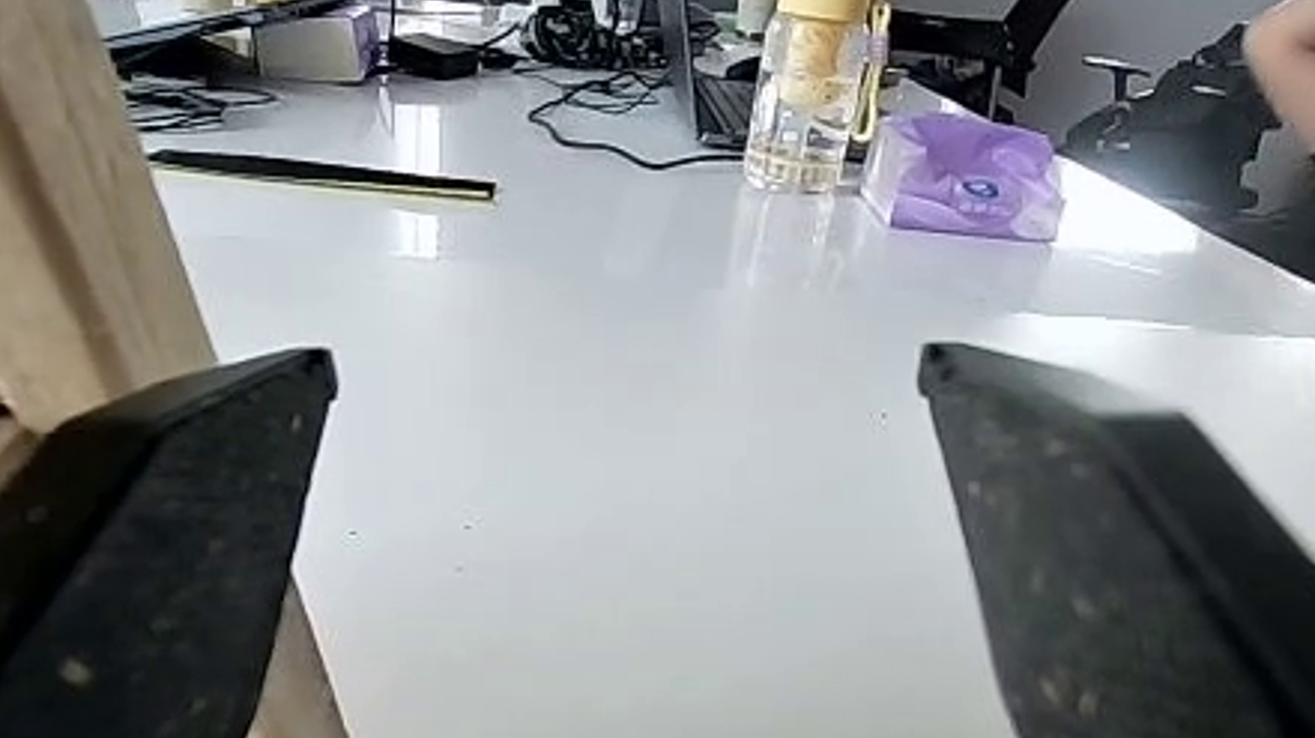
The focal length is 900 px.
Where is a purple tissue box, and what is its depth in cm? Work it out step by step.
Pixel: (945, 174)
Opposite edges: (867, 165), (1057, 184)
Apparent size = sqrt((1057 - 867)^2 + (184 - 165)^2) = 191 px
Physical size ≈ 13.0 cm
Distance = focal length * physical size / apparent size = 900 * 13.0 / 191 = 61.3 cm
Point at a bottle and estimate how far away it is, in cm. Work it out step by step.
Pixel: (832, 13)
Opposite edges: (766, 47), (872, 65)
Apparent size = sqrt((872 - 766)^2 + (65 - 47)^2) = 108 px
Physical size ≈ 7.8 cm
Distance = focal length * physical size / apparent size = 900 * 7.8 / 108 = 65.0 cm
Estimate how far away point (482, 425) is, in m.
0.325
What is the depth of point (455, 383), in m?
0.351
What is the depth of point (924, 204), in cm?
62.1
